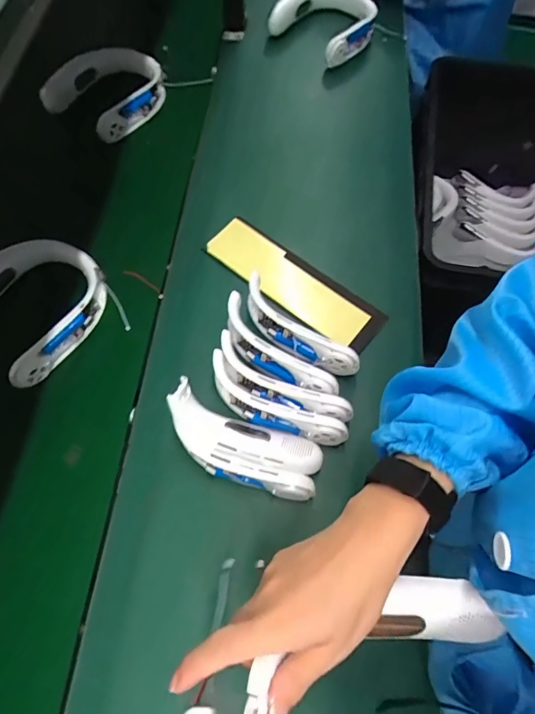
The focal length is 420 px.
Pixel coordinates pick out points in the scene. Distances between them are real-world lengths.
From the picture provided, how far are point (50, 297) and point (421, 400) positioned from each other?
24.46 inches

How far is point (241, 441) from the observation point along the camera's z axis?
52.1 cm

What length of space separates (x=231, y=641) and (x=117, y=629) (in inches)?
9.07

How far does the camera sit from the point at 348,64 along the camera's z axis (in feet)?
3.019

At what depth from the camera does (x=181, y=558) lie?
448mm

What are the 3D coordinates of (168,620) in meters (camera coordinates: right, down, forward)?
(-0.101, 0.267, 0.422)

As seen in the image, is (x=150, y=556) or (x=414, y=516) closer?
(x=414, y=516)

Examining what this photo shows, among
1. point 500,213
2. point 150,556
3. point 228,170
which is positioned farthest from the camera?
point 500,213

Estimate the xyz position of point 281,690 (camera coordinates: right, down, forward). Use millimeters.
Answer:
(8, 193, 241)

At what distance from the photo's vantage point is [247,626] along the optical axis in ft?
0.806

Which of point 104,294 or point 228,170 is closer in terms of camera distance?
point 104,294

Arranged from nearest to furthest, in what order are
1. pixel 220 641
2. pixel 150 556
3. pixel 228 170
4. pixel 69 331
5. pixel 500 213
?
pixel 220 641
pixel 150 556
pixel 69 331
pixel 228 170
pixel 500 213

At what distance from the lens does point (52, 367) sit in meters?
0.588

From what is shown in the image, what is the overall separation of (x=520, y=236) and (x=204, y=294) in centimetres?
93.8

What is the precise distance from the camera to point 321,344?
0.552m

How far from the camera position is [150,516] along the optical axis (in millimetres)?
456

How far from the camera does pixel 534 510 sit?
0.737ft

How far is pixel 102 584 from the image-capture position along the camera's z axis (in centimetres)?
41.8

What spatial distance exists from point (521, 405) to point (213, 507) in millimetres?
340

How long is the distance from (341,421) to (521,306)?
10.52 inches

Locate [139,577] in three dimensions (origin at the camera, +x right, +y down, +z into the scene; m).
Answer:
(-0.132, 0.228, 0.430)

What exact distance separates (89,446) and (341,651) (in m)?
0.483

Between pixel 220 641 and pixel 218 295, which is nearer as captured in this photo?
pixel 220 641
